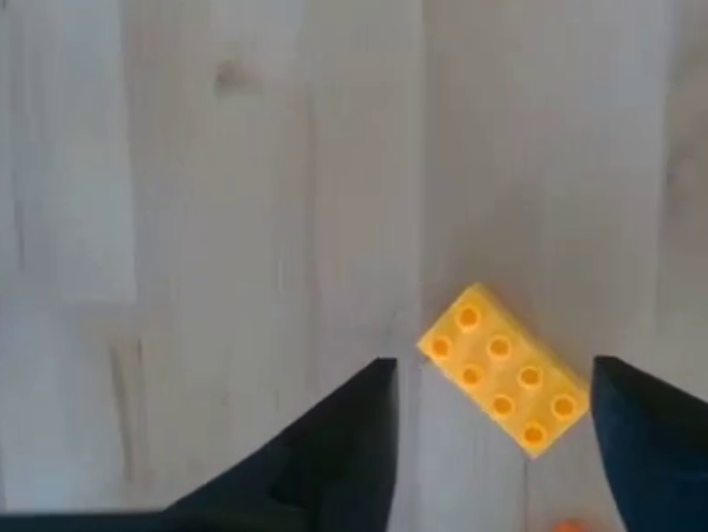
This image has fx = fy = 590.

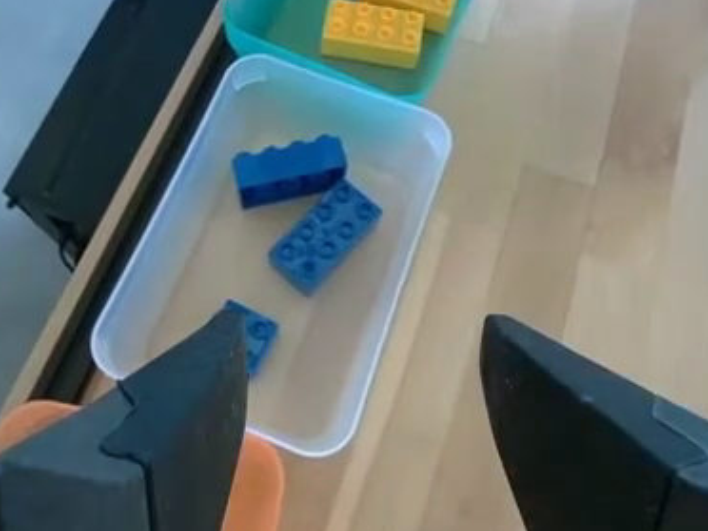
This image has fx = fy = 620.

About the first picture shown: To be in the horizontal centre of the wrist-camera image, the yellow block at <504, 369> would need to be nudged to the left.
